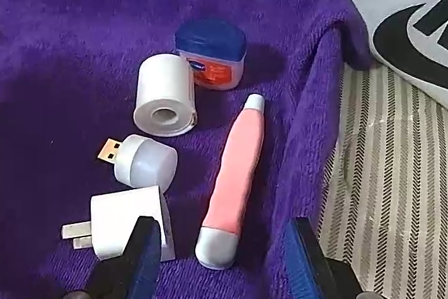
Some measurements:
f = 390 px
If this image were projected onto a see-through screen, is the USB light on the left or right for viewers on the projector's side?
Answer:
left
Suppose a coordinate system puts the white roll at a higher x than the pink tube. Toward which image side, right or left, does x increase?
Answer:
left
Which side edge of the image, right or left, would the USB light reach first if pushed sideways along the shortest route out?
Answer:
left
If the robot grabbed the white roll when it meant to grab the pink tube, did it err to the left or right?
Answer:
left
